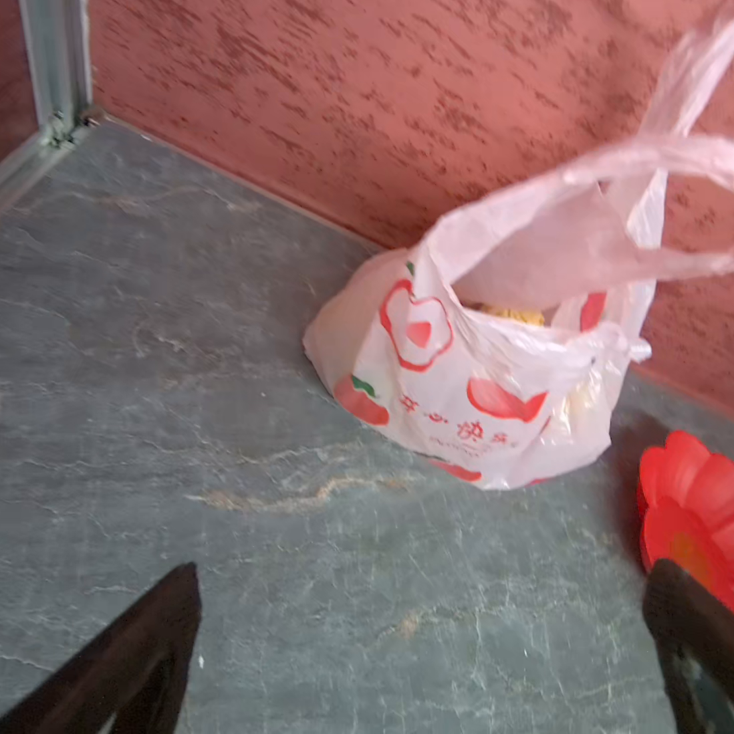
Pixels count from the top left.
> Is the bag at pixel (480, 384) within a radius of 0.3m around the gripper fingertips? Return JSON.
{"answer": true}
